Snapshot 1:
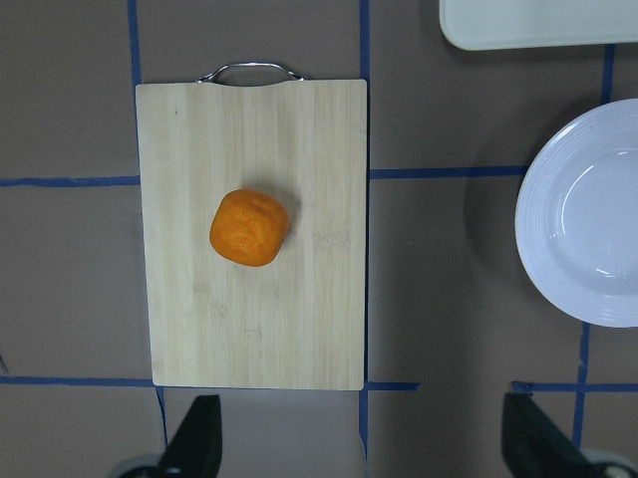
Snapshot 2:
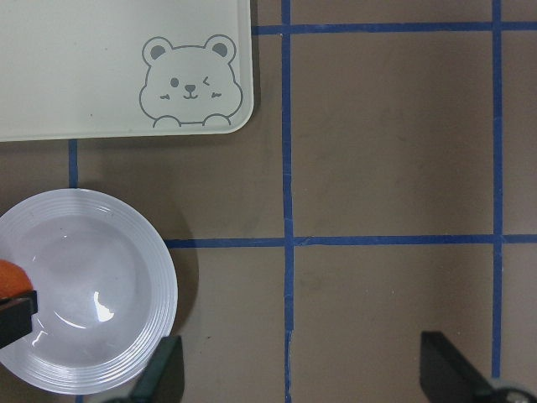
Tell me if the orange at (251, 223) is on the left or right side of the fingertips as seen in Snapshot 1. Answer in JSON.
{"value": "left"}

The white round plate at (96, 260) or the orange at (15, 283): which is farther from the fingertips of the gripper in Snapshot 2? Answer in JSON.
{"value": "white round plate"}

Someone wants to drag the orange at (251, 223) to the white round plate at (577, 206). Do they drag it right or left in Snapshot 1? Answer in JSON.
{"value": "right"}

